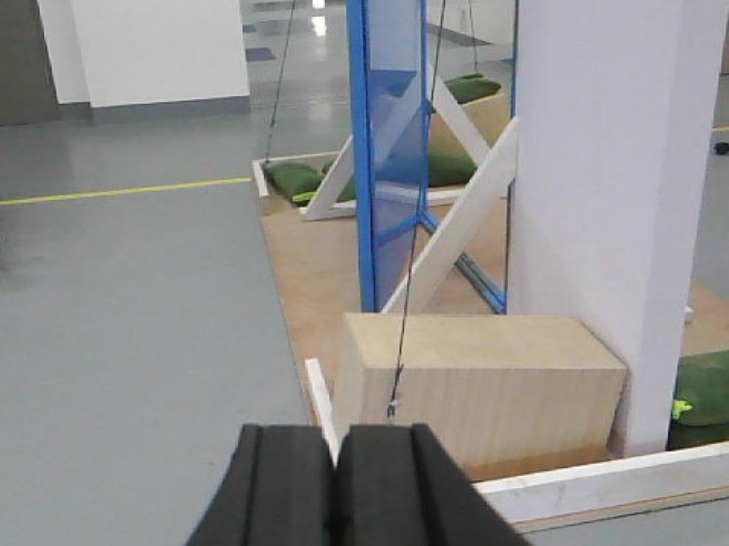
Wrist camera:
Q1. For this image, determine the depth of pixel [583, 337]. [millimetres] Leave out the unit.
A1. 1521

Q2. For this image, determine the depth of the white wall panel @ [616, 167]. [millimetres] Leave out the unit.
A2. 1386

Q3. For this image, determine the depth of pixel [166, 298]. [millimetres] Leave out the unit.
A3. 2412

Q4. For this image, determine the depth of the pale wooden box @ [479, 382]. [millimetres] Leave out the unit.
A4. 1369

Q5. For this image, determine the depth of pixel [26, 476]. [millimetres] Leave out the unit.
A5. 1621

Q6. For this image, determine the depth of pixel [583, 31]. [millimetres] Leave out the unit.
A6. 1452

